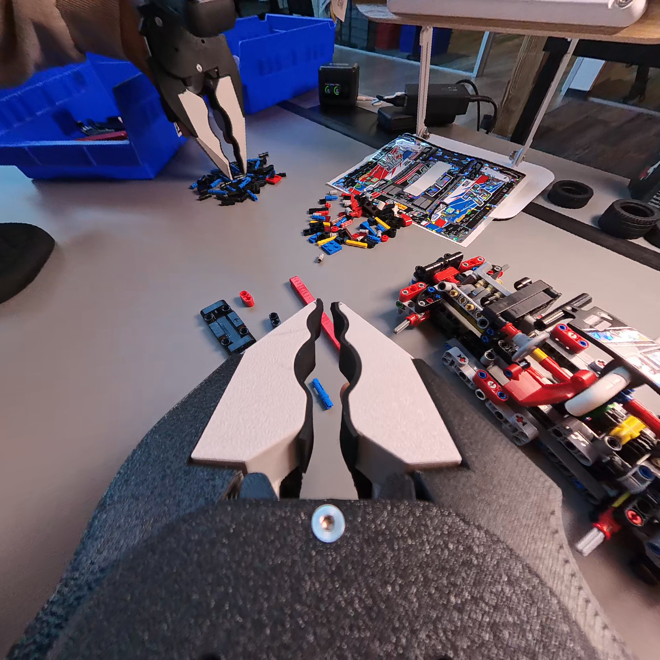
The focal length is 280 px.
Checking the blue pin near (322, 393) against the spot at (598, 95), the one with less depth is the blue pin near (322, 393).
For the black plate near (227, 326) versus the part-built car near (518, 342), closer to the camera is the part-built car.
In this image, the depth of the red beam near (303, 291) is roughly 25cm.
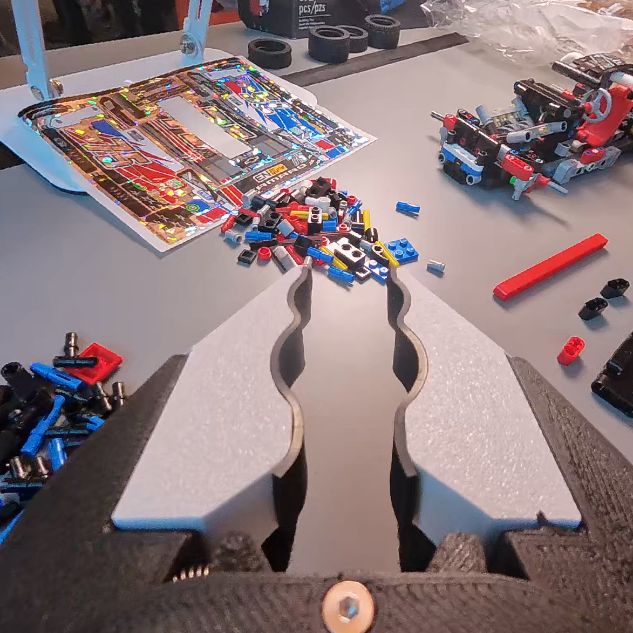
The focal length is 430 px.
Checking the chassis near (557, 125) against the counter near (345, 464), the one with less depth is the counter.
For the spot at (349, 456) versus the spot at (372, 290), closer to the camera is the spot at (349, 456).
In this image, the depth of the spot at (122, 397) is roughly 19cm.
